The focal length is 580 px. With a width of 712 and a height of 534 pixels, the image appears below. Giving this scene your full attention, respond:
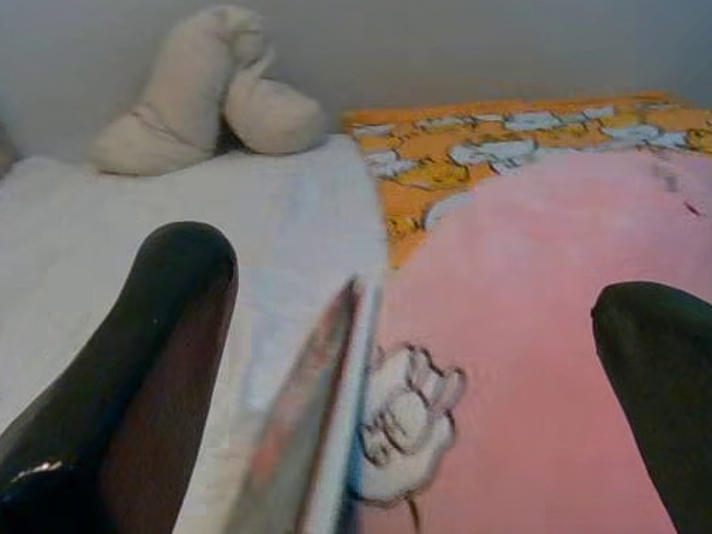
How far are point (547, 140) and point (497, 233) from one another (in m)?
0.82

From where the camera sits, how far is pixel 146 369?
68 mm

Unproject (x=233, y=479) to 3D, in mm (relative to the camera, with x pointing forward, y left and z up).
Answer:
(387, 80, -140)

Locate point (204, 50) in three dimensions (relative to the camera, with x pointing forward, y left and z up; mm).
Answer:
(1132, 299, 428)

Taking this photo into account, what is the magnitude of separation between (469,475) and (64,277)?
63.6 cm

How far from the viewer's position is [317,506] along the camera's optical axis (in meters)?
0.23

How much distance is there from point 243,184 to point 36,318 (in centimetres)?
45.5

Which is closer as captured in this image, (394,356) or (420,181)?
(394,356)

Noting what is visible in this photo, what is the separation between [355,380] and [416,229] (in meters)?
0.47

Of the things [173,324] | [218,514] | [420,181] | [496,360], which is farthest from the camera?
[420,181]

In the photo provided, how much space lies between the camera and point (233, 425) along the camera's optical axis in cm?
43.7

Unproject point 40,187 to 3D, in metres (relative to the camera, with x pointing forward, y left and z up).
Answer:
(1.127, 0.611, 0.155)

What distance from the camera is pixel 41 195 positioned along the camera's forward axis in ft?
3.51

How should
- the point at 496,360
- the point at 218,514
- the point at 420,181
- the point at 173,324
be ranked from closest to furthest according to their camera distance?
1. the point at 173,324
2. the point at 496,360
3. the point at 218,514
4. the point at 420,181

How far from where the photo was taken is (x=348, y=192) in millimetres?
924

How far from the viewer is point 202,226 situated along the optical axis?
0.10 meters

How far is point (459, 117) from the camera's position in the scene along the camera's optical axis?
1.28 meters

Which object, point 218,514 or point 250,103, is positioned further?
point 250,103

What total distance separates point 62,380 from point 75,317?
0.63 m

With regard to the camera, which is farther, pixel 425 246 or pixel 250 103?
pixel 250 103

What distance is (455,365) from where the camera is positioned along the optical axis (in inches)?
11.34

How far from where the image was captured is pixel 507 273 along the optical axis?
31.3 cm

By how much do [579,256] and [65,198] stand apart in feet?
3.23
